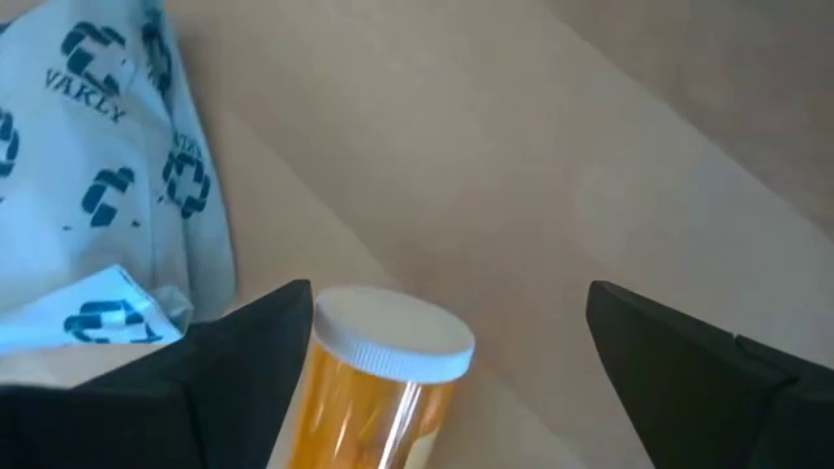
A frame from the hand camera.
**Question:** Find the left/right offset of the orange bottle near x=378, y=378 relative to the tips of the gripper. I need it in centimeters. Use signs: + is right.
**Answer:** -1.9

